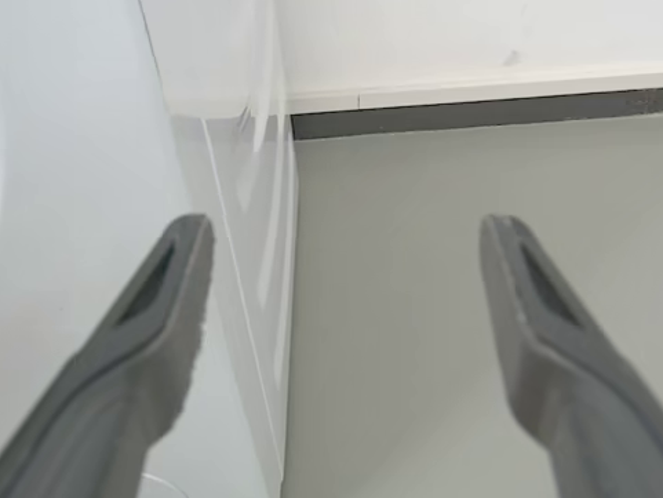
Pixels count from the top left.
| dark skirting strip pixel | (x=532, y=109) |
